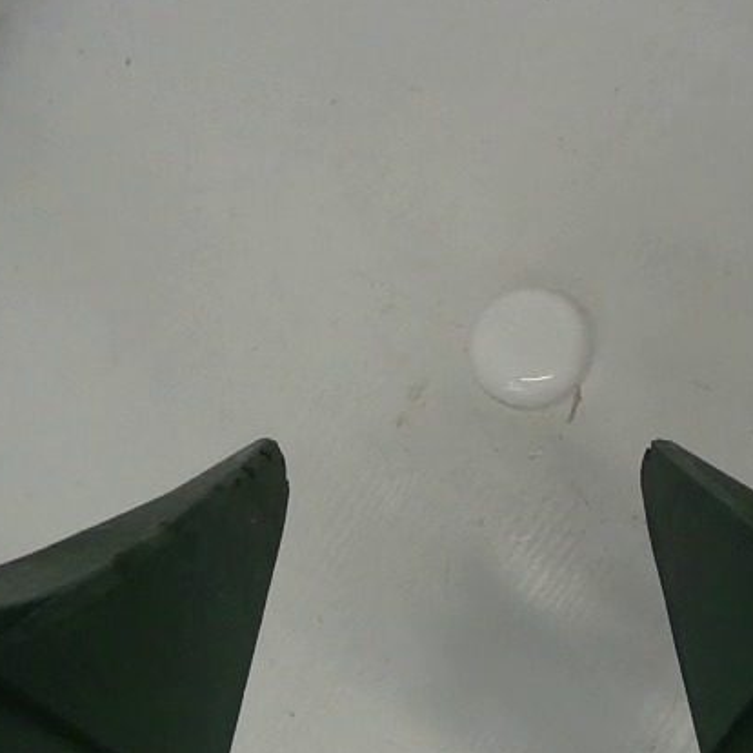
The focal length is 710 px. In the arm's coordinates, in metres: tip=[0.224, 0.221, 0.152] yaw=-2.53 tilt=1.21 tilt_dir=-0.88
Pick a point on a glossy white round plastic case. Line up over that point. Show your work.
Glossy white round plastic case: at (532, 335)
Going straight down, the gripper lands at: (540, 526)
Error right in the image ≈ -0.001 m
Error up in the image ≈ 0.075 m
Image right, in the arm's axes = (cos(yaw), sin(yaw)) = (cos(-2.53), sin(-2.53)) = (-0.819, -0.574)
Image up, in the arm's axes = (-sin(yaw), cos(yaw)) = (0.574, -0.819)
Move = error right × image right + error up × image up = -0.001 × (-0.819, -0.574) + 0.075 × (0.574, -0.819) = (0.044, -0.061) m
New position = tip + move = (0.224, 0.221) + (0.044, -0.061) = (0.268, 0.160) m
Length of the move = √(0.044² + (-0.061)²) = 0.075 m
Already lined up (within 0.02 m)? 0.075 ≥ 0.02, so no
